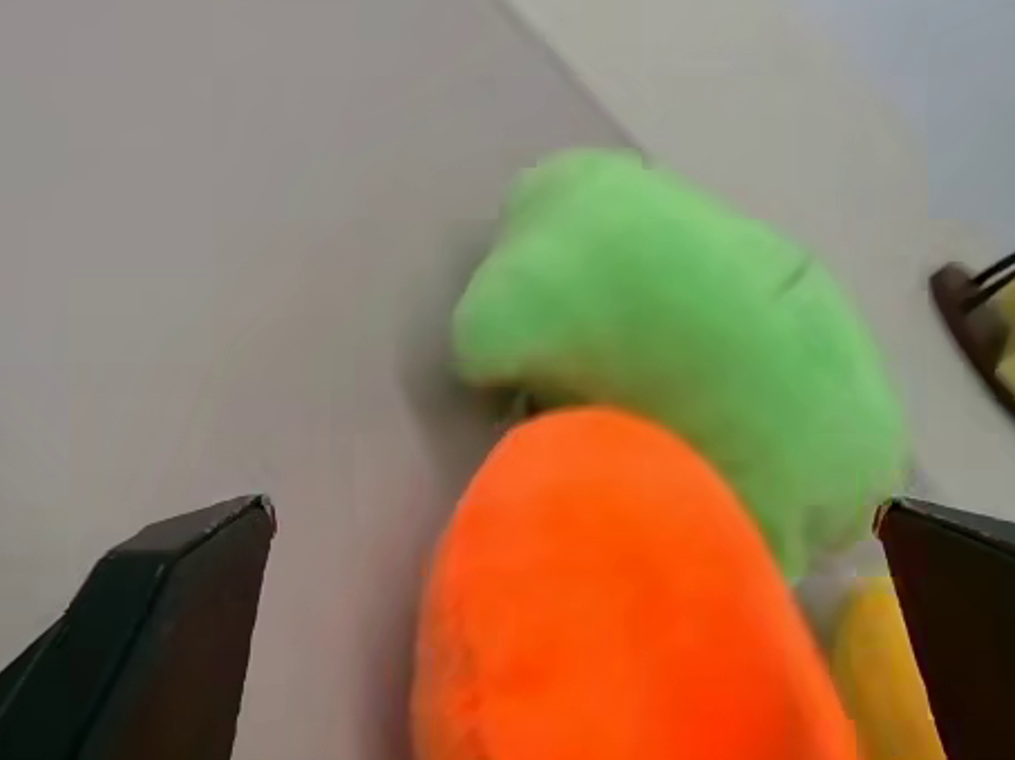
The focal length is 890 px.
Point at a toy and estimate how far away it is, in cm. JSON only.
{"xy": [624, 291], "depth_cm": 16.6}
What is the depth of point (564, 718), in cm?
11.8
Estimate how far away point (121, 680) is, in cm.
6.4
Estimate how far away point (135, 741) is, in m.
0.066
